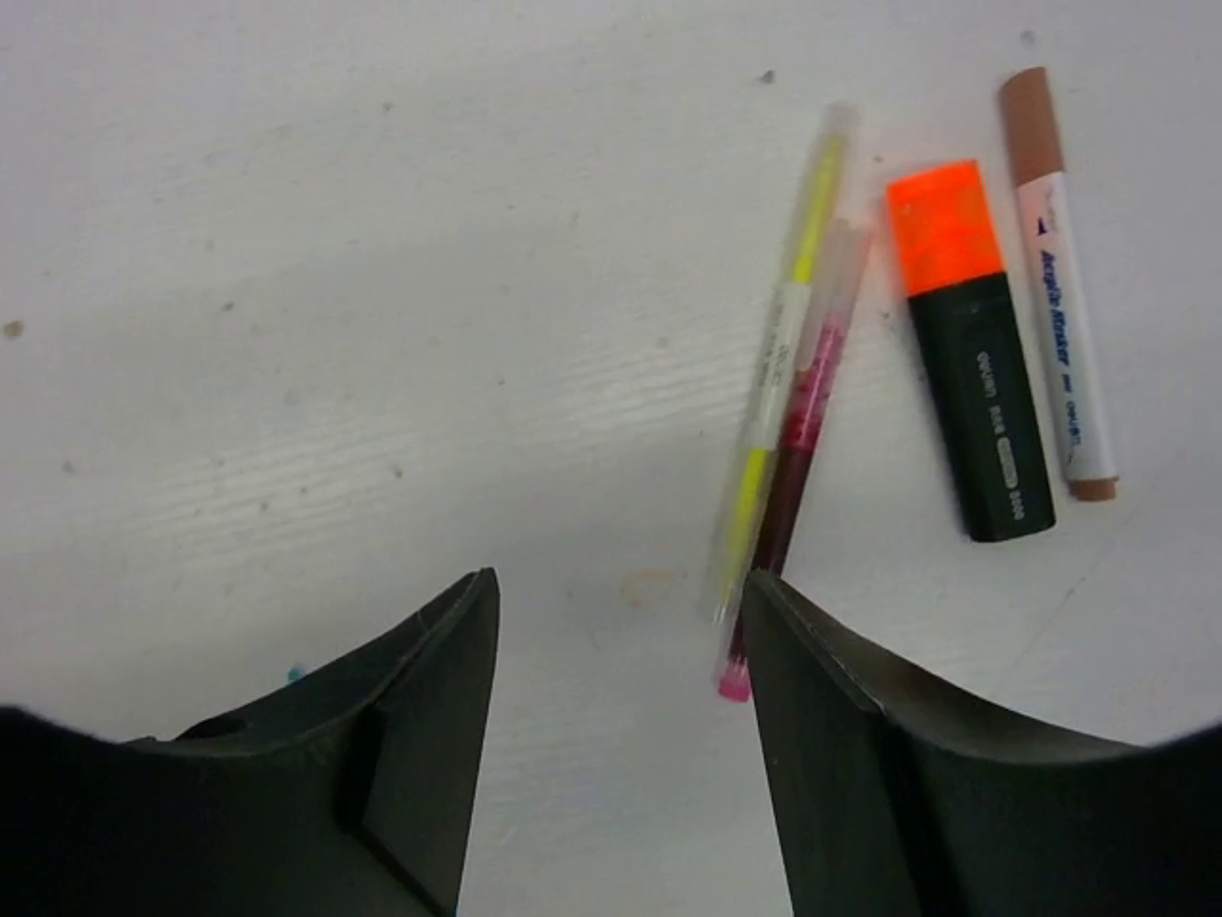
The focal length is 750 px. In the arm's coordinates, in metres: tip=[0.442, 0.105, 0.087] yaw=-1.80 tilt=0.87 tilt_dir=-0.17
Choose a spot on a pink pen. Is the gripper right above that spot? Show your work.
Pink pen: at (812, 392)
Spot straight below the gripper: (641, 527)
Offset right in the image ≈ 0.049 m
Offset up in the image ≈ 0.039 m
Image right, in the arm's axes = (cos(yaw), sin(yaw)) = (cos(-1.80), sin(-1.80)) = (-0.227, -0.974)
Image up, in the arm's axes = (-sin(yaw), cos(yaw)) = (0.974, -0.227)
Move = offset right × image right + offset up × image up = 0.049 × (-0.227, -0.974) + 0.039 × (0.974, -0.227) = (0.027, -0.057) m
New position = tip + move = (0.442, 0.105) + (0.027, -0.057) = (0.469, 0.048) m
Distance to move = √(0.027² + (-0.057)²) = 0.063 m
Lined up (within 0.02 m)? 0.063 ≥ 0.02, so no
